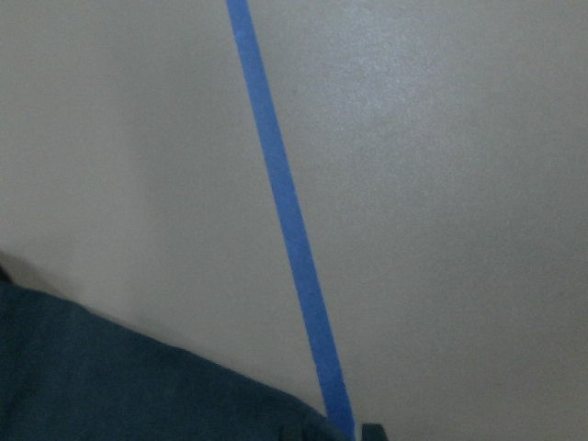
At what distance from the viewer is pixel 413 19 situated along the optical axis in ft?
0.620

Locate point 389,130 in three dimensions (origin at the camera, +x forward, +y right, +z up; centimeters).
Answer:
(18.2, 4.0, 3.8)

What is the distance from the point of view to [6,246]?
0.703 ft

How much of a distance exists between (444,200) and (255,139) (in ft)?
0.285

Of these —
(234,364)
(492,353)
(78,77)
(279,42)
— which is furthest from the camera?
(78,77)

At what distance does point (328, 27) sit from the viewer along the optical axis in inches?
7.78

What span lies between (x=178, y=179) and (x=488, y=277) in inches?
5.52

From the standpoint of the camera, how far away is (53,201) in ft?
0.699

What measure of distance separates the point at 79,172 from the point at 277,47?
11.6 centimetres

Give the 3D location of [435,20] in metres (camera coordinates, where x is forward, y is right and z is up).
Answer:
(0.187, 0.062, 0.087)

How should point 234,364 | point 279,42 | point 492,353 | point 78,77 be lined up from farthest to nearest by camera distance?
point 78,77 → point 279,42 → point 234,364 → point 492,353

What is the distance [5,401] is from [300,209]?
6.23 inches

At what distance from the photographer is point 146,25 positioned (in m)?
0.221

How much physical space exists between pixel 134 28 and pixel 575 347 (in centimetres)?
24.6

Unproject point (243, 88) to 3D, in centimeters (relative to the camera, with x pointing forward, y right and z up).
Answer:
(20.2, -2.5, 6.2)

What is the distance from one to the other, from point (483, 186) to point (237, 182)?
104 mm

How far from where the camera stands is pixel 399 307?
16.8 cm

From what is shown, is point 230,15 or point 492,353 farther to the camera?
point 230,15

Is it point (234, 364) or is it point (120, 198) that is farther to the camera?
point (120, 198)

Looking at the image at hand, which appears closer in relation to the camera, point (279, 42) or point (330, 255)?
point (330, 255)

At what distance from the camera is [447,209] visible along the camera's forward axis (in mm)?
171

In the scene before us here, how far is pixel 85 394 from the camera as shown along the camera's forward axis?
186 millimetres

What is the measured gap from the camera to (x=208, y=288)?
18.7cm
